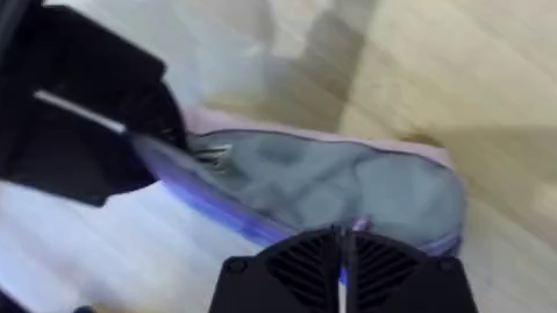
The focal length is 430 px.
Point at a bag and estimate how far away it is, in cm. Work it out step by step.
Position in the image: (278, 179)
Opposite edges: (147, 163), (463, 214)
Span in the image = √((463 − 147)² + (214 − 163)²) = 320 px
Actual span ≈ 18.4 cm
Depth = focal length × actual span ÷ span in the image = 430 × 18.4 ÷ 320 = 24.7 cm
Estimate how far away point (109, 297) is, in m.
0.362
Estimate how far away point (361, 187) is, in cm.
25.6
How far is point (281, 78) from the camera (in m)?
0.305
